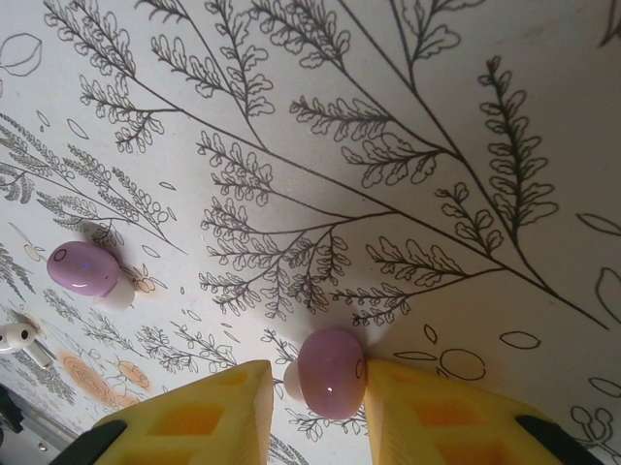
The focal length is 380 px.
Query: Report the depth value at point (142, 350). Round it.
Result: ~15 cm
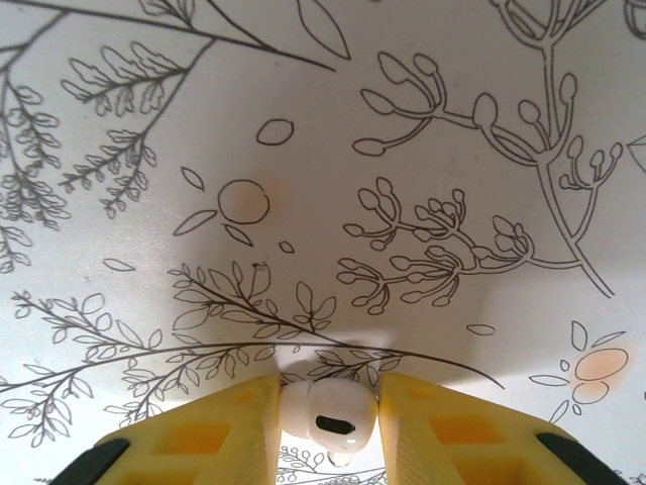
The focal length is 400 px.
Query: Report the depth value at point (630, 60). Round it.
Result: ~6 cm
